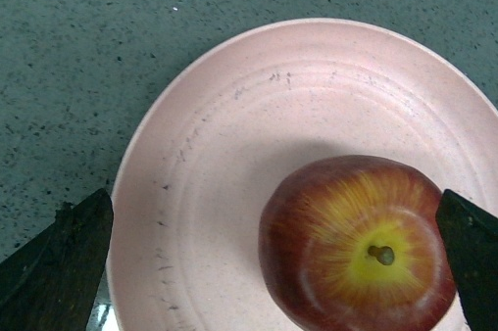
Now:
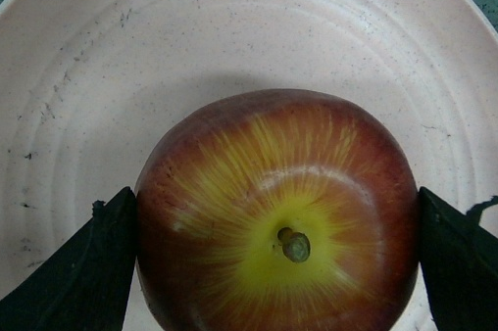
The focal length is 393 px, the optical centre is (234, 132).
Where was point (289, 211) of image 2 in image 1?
[381, 232]
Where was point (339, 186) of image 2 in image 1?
[413, 219]
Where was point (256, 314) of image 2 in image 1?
[355, 297]
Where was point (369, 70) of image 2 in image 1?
[410, 143]
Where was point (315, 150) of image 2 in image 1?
[399, 196]
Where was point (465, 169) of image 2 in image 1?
hidden
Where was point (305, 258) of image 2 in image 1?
[391, 262]
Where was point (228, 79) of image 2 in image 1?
[307, 143]
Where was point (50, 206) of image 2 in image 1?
[177, 225]
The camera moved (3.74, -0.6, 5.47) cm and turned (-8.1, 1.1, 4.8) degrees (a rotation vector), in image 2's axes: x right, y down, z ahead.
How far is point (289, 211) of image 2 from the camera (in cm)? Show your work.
In image 1: (381, 232)
Lens distortion: small
Corrected for the turn = (381, 232) rotated by (8.1, -1.1, -4.8) degrees = (375, 162)
Shift in x = 375 - 289 = 86 px
Pixels from centre = 375 - 234 = 141 px
Depth = (focal length * move right - pixels from centre * move ahead) / shift = (393 * 3.74 - 141 * 5.47) / 86 = (1469.82 - 771.27) / 86 = 698.55 / 86 = 8.1 cm
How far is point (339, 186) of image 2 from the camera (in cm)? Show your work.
In image 1: (413, 219)
Lens distortion: small
Corrected for the turn = (413, 219) rotated by (8.1, -1.1, -4.8) degrees = (405, 147)
Shift in x = 405 - 339 = 66 px
Pixels from centre = 405 - 234 = 171 px
Depth = (focal length * move right - pixels from centre * move ahead) / shift = (393 * 3.74 - 171 * 5.47) / 66 = (1469.82 - 935.37) / 66 = 534.45 / 66 = 8.1 cm
